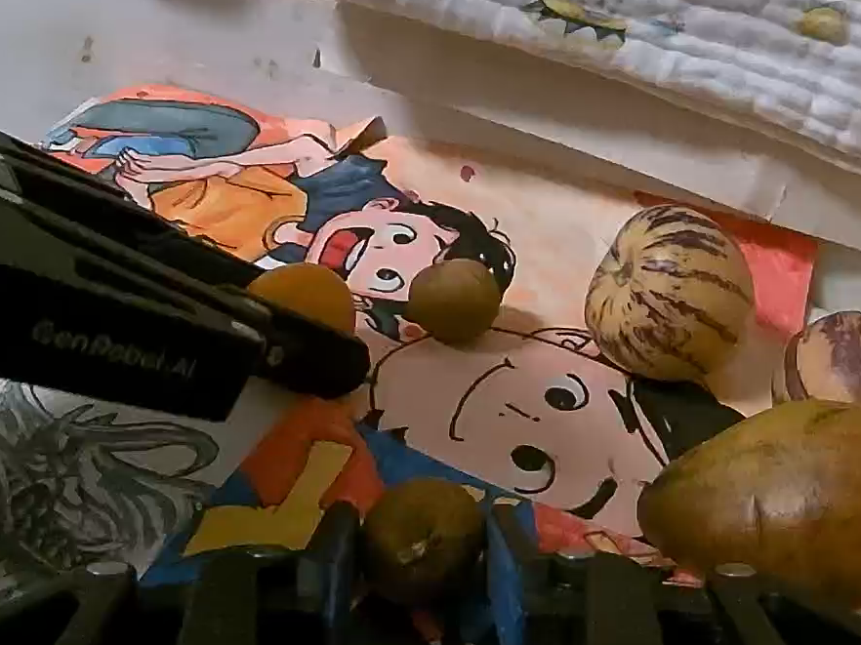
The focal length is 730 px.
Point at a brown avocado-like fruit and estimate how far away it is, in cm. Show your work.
Pixel: (421, 540)
Endpoints: (422, 478), (422, 603)
Span in pixels = 603 - 478 = 125 px
Real span ≈ 2.5 cm
Depth = focal length × real span / span in pixels = 730 × 2.5 / 125 = 14.6 cm
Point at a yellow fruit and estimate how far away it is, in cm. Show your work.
Pixel: (317, 294)
Endpoints: (264, 272), (355, 307)
Span in pixels = √((355 - 264)² + (307 - 272)²) = 97 px
Real span ≈ 2.8 cm
Depth = focal length × real span / span in pixels = 730 × 2.8 / 97 = 21.1 cm
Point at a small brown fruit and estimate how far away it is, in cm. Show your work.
Pixel: (453, 298)
Endpoints: (418, 273), (492, 323)
Span in pixels = √((492 - 418)² + (323 - 273)²) = 89 px
Real span ≈ 2.8 cm
Depth = focal length × real span / span in pixels = 730 × 2.8 / 89 = 23.0 cm
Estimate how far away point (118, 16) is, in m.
0.365
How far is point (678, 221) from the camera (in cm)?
20.1
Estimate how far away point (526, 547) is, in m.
0.114
